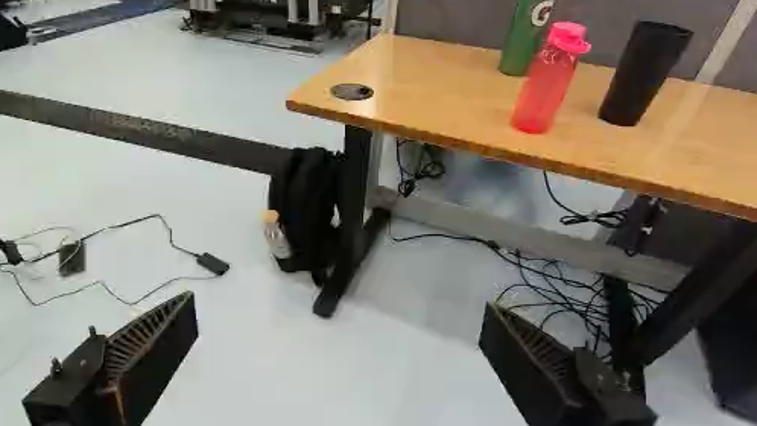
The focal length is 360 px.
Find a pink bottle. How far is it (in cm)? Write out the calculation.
Position in the image: (552, 78)
Endpoints: (528, 67), (568, 87)
Span in pixels = sqrt((568 - 528)**2 + (87 - 67)**2) = 45 px
Physical span ~ 7.2 cm
Depth = focal length * physical span / span in pixels = 360 * 7.2 / 45 = 57.6 cm
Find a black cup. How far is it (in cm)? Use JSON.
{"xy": [645, 73], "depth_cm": 63.1}
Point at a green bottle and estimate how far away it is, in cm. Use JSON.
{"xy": [531, 26], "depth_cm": 81.2}
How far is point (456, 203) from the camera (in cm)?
143.4
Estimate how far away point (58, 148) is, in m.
1.92
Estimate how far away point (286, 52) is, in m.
3.25
